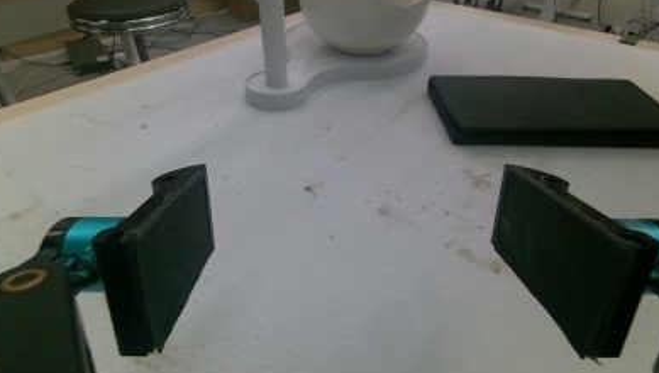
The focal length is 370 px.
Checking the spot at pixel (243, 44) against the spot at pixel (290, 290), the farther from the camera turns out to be the spot at pixel (243, 44).
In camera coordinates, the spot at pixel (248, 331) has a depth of 16.7 cm.
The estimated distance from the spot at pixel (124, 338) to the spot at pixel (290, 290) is 11.8 cm.
